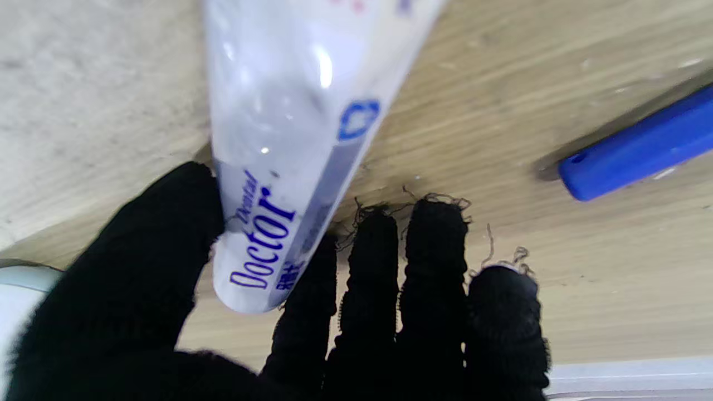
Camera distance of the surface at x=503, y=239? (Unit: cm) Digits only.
13.2
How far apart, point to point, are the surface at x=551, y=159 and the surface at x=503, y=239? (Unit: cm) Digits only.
4.9
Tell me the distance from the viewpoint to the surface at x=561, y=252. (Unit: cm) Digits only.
13.8
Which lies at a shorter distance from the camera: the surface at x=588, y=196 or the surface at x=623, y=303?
surface at x=588, y=196
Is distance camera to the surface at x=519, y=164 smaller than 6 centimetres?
No.
